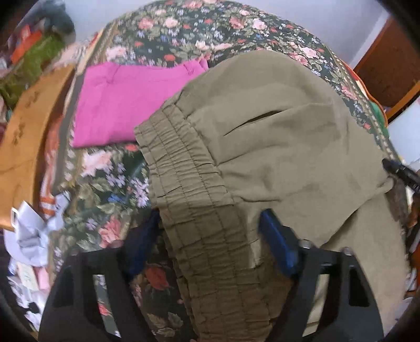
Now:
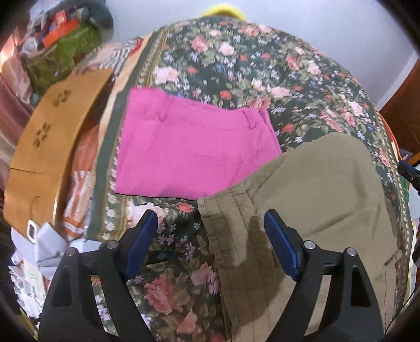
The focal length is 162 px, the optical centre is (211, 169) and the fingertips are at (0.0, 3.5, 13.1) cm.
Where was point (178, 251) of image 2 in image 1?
[130, 194]
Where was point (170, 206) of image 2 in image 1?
[118, 148]
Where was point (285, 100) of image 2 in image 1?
[224, 48]
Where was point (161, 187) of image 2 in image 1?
[109, 133]
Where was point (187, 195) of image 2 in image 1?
[133, 138]
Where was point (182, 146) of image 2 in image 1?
[126, 98]
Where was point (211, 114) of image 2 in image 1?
[154, 71]
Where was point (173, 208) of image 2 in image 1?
[120, 149]
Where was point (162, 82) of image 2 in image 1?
[112, 58]
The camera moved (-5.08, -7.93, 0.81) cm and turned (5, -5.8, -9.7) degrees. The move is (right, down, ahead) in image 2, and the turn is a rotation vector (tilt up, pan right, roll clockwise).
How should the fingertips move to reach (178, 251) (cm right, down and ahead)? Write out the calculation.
Same point in image 1: (130, 194)
Lens distortion: too large to triangulate
Depth by eye ≈ 19.8 cm
Right of the camera ≈ -4.5 cm
Down from the camera ≈ 11.2 cm
Offset = (right, down, depth) − fingertips = (-4.5, 11.2, 19.8) − (0.0, 3.5, 13.1) = (-4.5, 7.7, 6.7) cm
If I closed now, would that point be between the fingertips? no
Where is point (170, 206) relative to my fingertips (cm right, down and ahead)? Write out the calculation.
Same point in image 1: (118, 148)
Lens distortion: too large to triangulate
Depth by eye ≈ 20.7 cm
Right of the camera ≈ -5.4 cm
Down from the camera ≈ 4.9 cm
Offset = (right, down, depth) − fingertips = (-5.4, 4.9, 20.7) − (0.0, 3.5, 13.1) = (-5.4, 1.4, 7.6) cm
If I closed now, would that point be between the fingertips? no
